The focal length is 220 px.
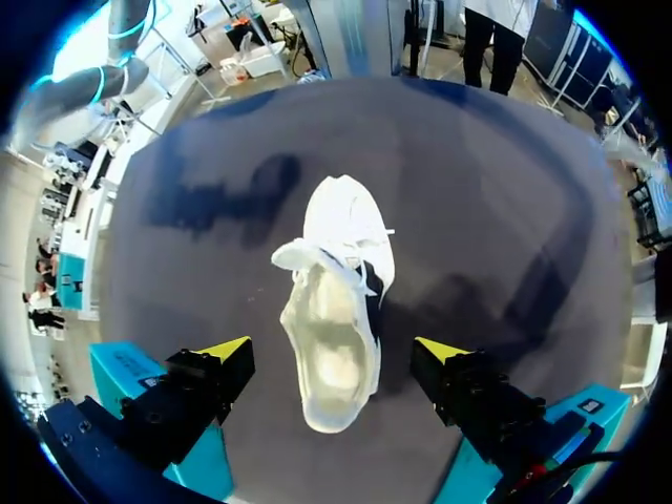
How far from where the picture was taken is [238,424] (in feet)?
0.917

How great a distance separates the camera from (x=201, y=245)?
349 millimetres

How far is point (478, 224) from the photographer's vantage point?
0.265 meters

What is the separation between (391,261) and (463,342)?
0.493 feet

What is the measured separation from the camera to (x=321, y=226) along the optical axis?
23.5 cm

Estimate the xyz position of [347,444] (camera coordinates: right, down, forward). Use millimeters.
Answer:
(19, 280, 244)

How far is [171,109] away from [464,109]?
10.080 ft

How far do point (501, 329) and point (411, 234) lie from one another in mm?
191

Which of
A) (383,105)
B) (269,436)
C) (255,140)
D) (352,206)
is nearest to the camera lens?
(352,206)

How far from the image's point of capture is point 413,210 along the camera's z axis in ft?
0.942

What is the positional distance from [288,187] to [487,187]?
0.313 m

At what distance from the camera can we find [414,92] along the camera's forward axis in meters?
0.322

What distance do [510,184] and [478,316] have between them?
0.723 ft

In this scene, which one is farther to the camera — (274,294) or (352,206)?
(274,294)

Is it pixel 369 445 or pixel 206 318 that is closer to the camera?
pixel 369 445

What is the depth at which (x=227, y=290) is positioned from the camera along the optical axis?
322 millimetres

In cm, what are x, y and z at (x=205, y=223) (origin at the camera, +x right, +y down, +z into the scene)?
(-23.5, -6.2, 35.5)

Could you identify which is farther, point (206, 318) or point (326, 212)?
point (206, 318)

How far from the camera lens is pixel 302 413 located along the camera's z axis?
26.6 centimetres

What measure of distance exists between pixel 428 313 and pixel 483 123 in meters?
0.359

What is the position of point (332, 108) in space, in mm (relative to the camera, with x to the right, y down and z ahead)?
(-3, -275, 345)

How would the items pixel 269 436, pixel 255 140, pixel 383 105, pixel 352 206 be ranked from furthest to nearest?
pixel 255 140
pixel 383 105
pixel 269 436
pixel 352 206

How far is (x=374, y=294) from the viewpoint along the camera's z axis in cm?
22.3
